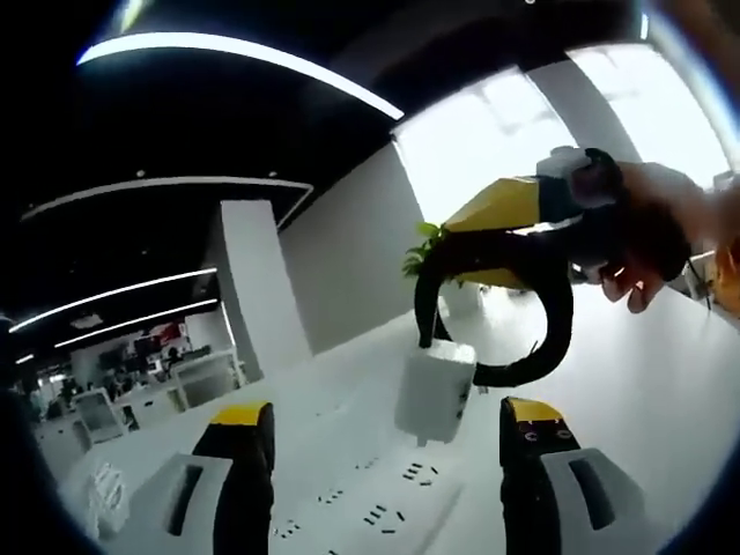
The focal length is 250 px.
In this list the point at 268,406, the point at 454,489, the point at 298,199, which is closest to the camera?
the point at 268,406

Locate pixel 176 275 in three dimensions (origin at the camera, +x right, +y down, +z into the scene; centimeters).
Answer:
(-421.8, -33.4, 371.1)

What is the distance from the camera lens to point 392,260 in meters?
2.82

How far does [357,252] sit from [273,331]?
5.242 feet

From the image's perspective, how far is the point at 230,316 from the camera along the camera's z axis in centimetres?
318.4

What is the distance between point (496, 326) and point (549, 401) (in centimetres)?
35.0

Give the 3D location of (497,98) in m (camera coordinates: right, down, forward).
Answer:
(1.117, -1.859, 1.605)

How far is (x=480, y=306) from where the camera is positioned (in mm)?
824

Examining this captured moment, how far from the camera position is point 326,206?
10.993 ft

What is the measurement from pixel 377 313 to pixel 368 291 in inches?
12.00

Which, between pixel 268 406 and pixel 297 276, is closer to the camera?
pixel 268 406

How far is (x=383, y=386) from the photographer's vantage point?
1.355 feet

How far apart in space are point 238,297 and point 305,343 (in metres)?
1.22

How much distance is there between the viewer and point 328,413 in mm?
358

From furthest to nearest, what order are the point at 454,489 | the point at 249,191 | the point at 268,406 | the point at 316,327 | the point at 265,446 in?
the point at 316,327 > the point at 249,191 > the point at 454,489 > the point at 268,406 > the point at 265,446

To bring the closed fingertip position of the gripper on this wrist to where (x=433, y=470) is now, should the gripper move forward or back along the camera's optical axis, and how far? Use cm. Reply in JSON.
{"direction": "forward", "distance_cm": 4.0}

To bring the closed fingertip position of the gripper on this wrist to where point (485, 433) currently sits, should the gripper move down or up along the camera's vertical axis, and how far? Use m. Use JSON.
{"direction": "down", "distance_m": 0.083}

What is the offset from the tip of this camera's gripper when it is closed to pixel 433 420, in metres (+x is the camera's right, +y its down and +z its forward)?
(0.026, 0.009, -0.024)

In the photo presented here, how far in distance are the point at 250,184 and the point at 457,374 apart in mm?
3514

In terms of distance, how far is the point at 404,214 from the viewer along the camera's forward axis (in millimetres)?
2601

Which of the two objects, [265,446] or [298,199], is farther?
[298,199]

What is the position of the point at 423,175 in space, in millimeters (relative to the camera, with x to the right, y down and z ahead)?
(442, -1228, 2344)

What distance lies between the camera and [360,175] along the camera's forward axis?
2.86 metres

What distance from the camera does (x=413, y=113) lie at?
85.06 inches

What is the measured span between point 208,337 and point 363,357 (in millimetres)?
5081

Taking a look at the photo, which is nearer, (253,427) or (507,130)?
(253,427)

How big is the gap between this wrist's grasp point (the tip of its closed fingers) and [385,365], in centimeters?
42.8
